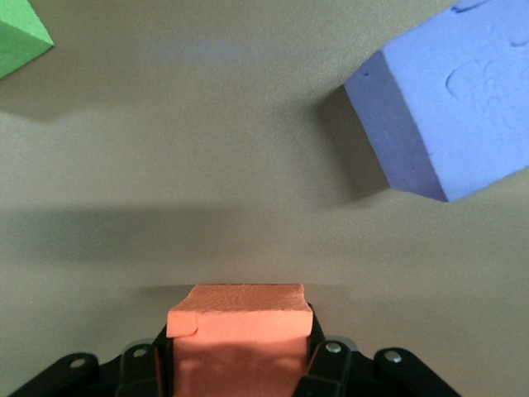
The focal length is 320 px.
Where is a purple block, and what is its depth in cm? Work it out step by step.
Location: (446, 125)
Endpoints: (425, 21), (500, 179)
Size in the image = sqrt((500 - 425)**2 + (179 - 21)**2) = 175 px
Real size ~ 5.7 cm
Depth = focal length * real size / size in the image = 320 * 5.7 / 175 = 10.4 cm
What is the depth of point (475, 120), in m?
0.105
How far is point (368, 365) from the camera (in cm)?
11.0
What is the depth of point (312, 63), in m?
0.161
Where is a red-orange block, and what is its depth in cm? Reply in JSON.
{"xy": [240, 327], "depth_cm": 12.1}
